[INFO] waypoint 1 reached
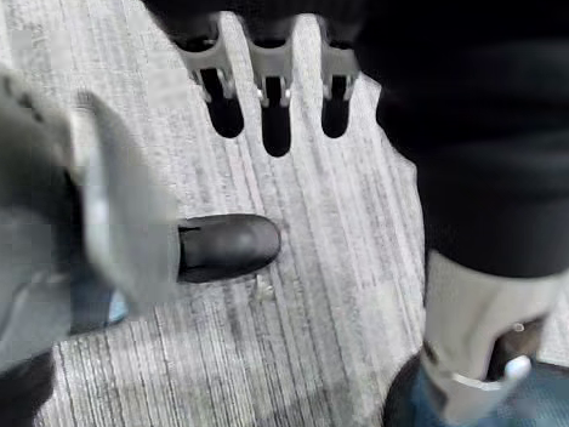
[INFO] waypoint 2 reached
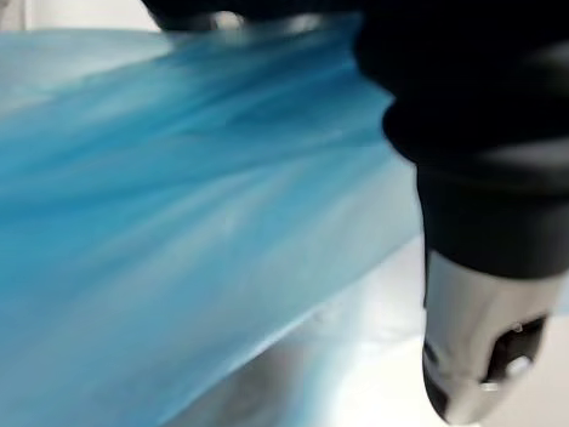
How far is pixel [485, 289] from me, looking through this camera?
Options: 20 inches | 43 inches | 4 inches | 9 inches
4 inches

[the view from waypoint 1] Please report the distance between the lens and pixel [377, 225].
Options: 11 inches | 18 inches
18 inches

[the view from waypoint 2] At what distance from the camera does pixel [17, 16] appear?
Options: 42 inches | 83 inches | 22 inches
22 inches

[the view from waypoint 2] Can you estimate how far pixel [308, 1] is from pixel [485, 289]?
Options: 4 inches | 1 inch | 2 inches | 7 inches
4 inches

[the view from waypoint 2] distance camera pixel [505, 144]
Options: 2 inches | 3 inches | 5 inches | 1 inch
3 inches

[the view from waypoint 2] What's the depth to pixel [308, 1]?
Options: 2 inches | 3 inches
3 inches

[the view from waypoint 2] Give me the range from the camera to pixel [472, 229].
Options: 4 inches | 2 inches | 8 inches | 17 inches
4 inches

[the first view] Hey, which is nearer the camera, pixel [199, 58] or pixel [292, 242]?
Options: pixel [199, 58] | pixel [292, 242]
pixel [199, 58]

